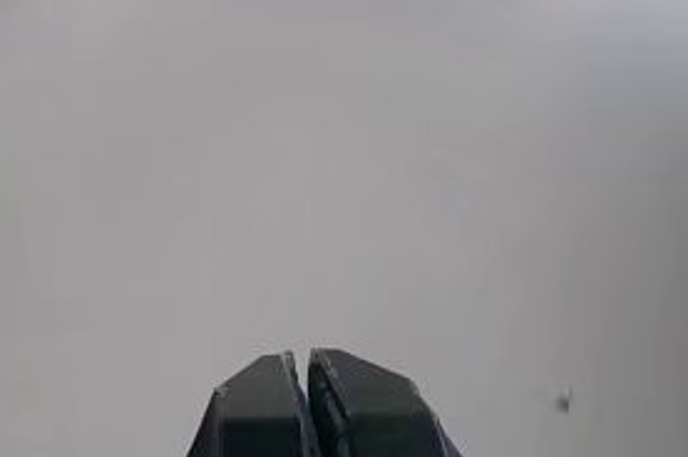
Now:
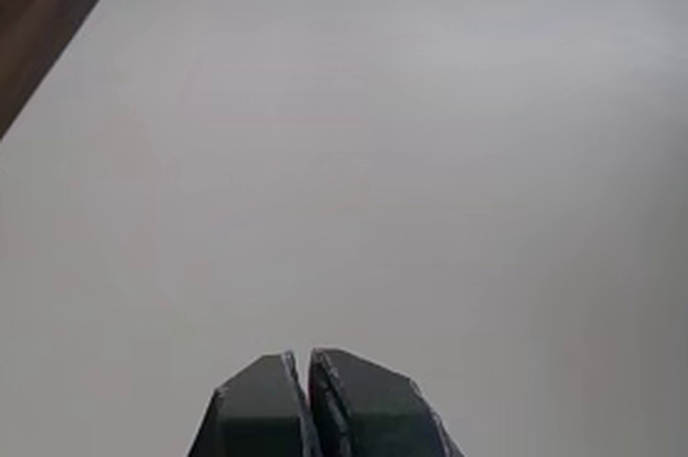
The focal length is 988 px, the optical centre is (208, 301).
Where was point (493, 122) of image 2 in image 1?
[450, 37]
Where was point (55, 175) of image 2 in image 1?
[6, 60]
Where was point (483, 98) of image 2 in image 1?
[441, 13]
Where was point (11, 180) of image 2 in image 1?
out of view
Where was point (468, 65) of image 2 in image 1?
out of view
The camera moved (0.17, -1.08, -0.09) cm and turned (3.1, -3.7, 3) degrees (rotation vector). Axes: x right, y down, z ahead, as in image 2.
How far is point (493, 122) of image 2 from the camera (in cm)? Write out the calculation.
Same point in image 1: (450, 37)
Lens distortion: small
With the camera's turn undone = (450, 37) rotated by (-3.1, 3.7, -3) degrees = (502, 75)
Disparity in y = 75 - 122 = -47 px
Pixels from centre = 75 - 301 = -226 px
Depth = (focal length * move down - pixels from centre * move ahead) / disparity = (988 * (-1.08) - (-226) * (-0.09)) / (-47) = (-1067.04 - 20.34) / (-47) = -1087.38 / (-47) = 23.1 cm
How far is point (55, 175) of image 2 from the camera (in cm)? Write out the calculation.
Same point in image 1: (6, 60)
Lens distortion: small
With the camera's turn undone = (6, 60) rotated by (-3.1, 3.7, -3) degrees = (63, 127)
Disparity in y = 127 - 175 = -48 px
Pixels from centre = 127 - 301 = -174 px
Depth = (focal length * move down - pixels from centre * move ahead) / disparity = (988 * (-1.08) - (-174) * (-0.09)) / (-48) = (-1067.04 - 15.66) / (-48) = -1082.7 / (-48) = 22.6 cm
